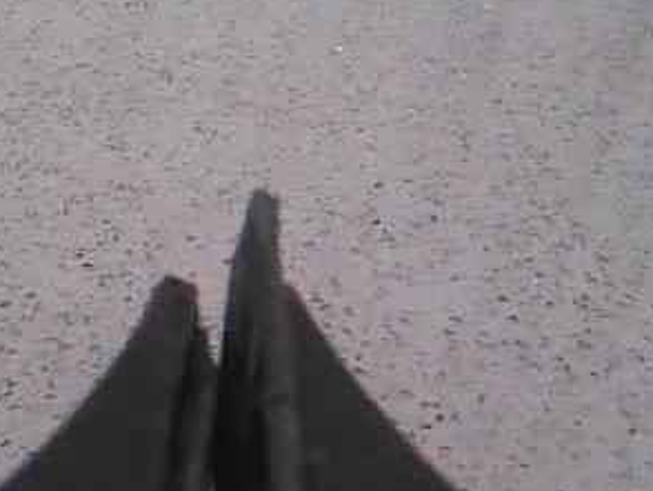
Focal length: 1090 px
**Estimate the camera's range to pixel (527, 192). Give it in mm. Answer in a sentence.**
Pixel (527, 192) sits about 317mm away.

**Pixel (380, 452) is how far from pixel (558, 325)? Give it in mm. Answer in a sentence.**
I get 185mm.

**Please compare pixel (9, 61) and pixel (467, 343) and say which is nearer to the camera. Answer in a sentence.**
The nearer one is pixel (467, 343).

**camera to pixel (558, 325) distance pls
Give it in mm. Tell me briefly.**
265mm or so.

**Less than 50mm from the camera: is that where pixel (380, 452) is? Reply YES or NO.**
NO.

**What's the distance from my viewpoint to pixel (65, 369)? Give it in mm. Answer in a sentence.**
The depth is 226mm.

**i need the depth for pixel (638, 436)
Give it in mm. Answer in a sentence.**
Its depth is about 237mm.

